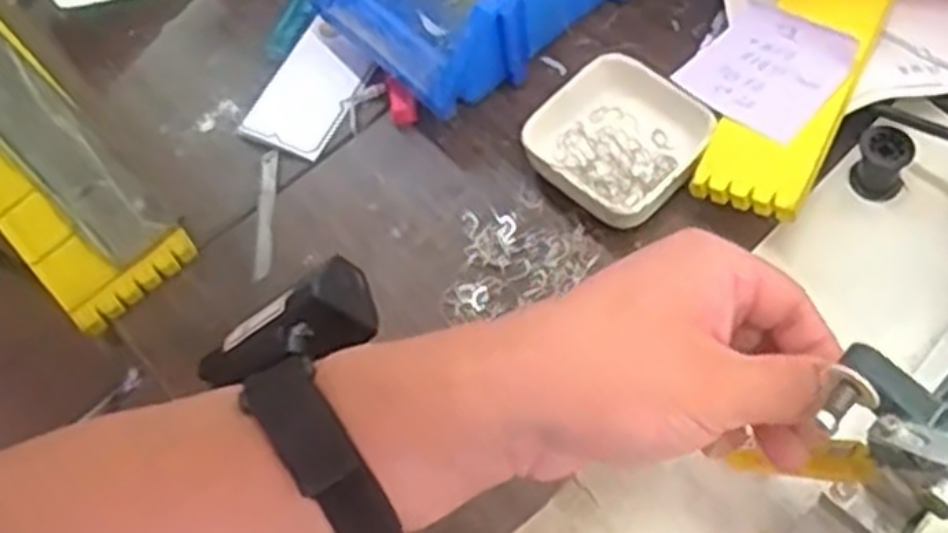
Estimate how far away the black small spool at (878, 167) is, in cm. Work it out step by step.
Edge pixels: (895, 126), (868, 201)
Actual span ~ 4.2 cm
Span in the image = sqrt((895 - 868)**2 + (201 - 126)**2) = 80 px
Focal length ~ 980 px
Distance from the camera = focal length * actual span / span in the image = 980 * 4.2 / 80 = 51.5 cm
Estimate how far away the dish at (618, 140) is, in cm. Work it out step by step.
Edge pixels: (556, 91), (682, 185)
Actual span ~ 8.4 cm
Span in the image = sqrt((682 - 556)**2 + (185 - 91)**2) = 157 px
Distance from the camera = focal length * actual span / span in the image = 980 * 8.4 / 157 = 52.4 cm
